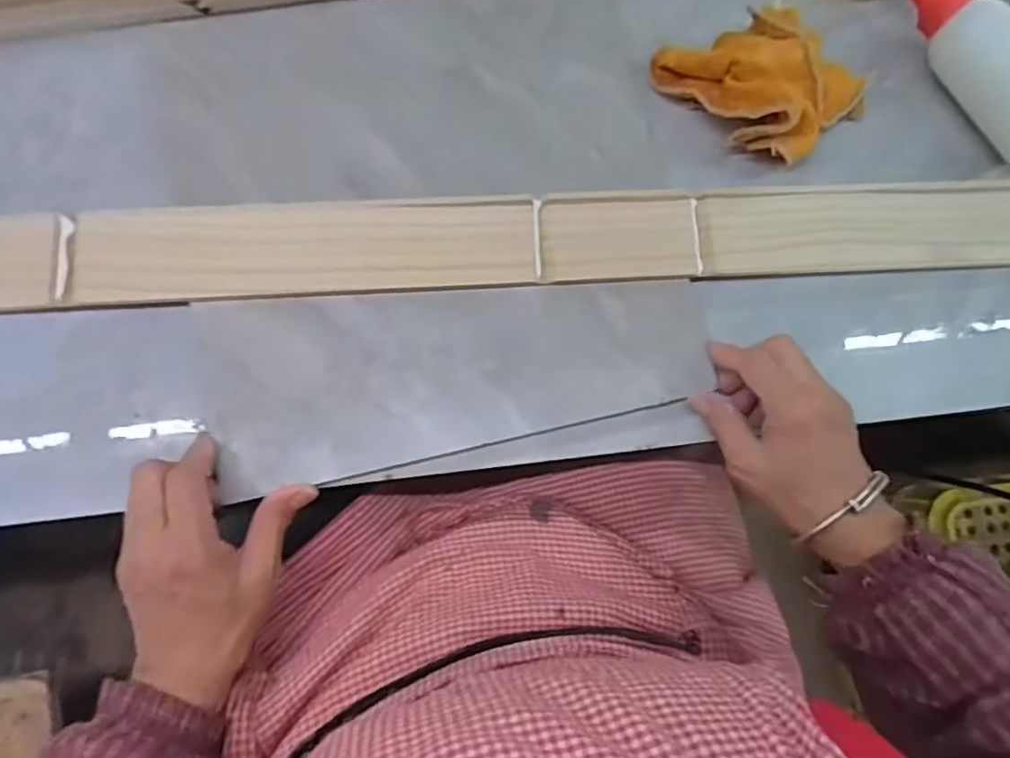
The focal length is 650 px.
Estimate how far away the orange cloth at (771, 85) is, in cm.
42.0
